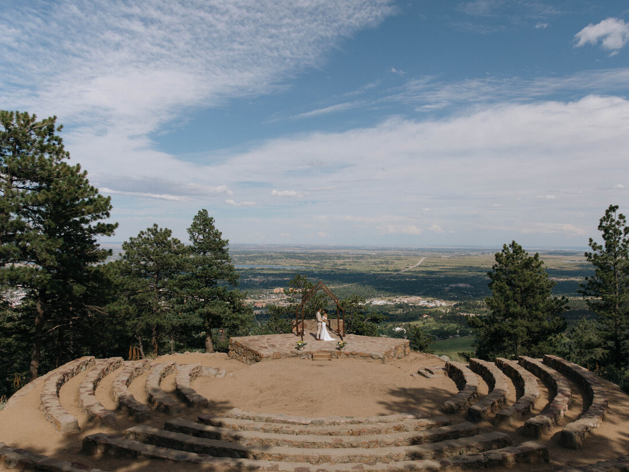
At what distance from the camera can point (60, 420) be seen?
9.10m

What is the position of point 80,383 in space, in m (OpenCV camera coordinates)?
(-8.32, 5.26, 12.78)

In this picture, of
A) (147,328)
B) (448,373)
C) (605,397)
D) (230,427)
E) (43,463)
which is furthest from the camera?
(147,328)

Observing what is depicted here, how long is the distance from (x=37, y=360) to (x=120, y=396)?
1134cm

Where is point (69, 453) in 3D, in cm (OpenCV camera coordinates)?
(-540, 482, 794)

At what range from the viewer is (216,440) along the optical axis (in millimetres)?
7927

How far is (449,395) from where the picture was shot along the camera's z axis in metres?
12.3

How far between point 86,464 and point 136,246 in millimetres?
23612

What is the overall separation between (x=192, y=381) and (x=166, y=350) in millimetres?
23195

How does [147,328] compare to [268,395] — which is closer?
[268,395]

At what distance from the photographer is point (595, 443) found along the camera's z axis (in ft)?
26.9

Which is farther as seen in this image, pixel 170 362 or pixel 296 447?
pixel 170 362

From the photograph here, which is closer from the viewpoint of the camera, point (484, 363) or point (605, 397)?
point (605, 397)

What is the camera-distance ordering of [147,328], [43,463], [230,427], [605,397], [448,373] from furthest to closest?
[147,328] > [448,373] > [605,397] > [230,427] > [43,463]

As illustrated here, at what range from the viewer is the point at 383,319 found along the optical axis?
32.6 meters

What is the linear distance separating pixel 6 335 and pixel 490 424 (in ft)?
75.3

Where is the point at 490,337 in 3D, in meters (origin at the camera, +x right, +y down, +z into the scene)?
(13.65, 7.87, 27.21)

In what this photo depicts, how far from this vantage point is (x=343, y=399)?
11.4 m

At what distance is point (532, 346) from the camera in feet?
82.0

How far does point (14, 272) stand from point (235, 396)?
36.0ft

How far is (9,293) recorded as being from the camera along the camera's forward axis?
55.3 ft

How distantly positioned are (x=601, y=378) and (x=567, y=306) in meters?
15.3

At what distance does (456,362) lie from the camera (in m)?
15.8
